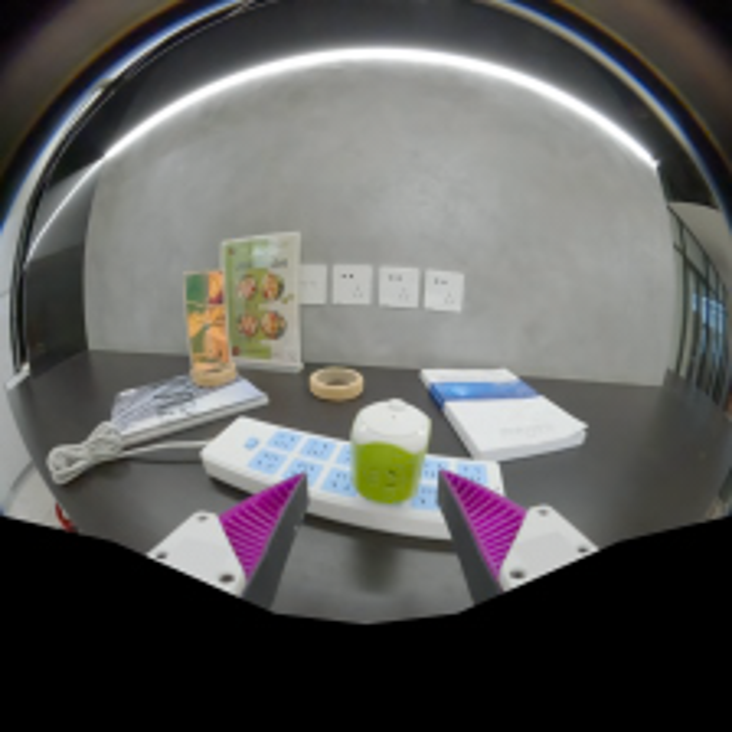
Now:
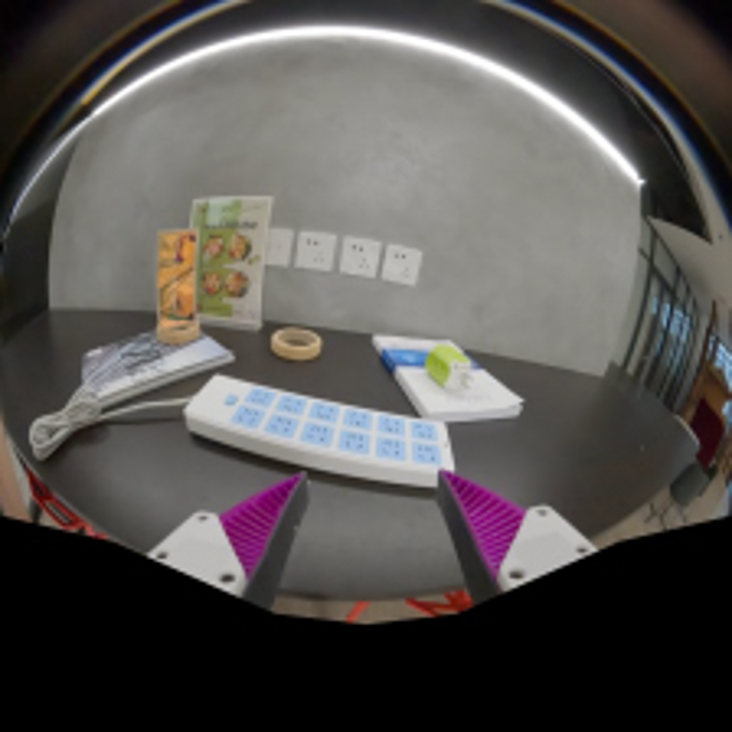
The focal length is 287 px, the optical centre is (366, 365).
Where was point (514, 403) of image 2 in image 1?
[578, 430]
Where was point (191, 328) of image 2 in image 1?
[225, 370]
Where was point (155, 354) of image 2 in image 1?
[187, 396]
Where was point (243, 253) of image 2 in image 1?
[276, 292]
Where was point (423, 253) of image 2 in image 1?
[464, 276]
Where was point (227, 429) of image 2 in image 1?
[244, 475]
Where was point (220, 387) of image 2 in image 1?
[243, 430]
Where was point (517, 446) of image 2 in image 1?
[582, 479]
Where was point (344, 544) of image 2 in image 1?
[363, 607]
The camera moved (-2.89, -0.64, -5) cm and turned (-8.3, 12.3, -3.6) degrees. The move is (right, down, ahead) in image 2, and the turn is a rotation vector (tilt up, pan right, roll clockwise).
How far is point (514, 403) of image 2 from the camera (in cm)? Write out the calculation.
Match in image 1: (578, 430)
Lens distortion: too large to triangulate
Depth by eye ~ 47.3 cm
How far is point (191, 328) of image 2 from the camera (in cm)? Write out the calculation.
Match in image 1: (225, 370)
Lens distortion: too large to triangulate
Depth by eye ~ 49.4 cm
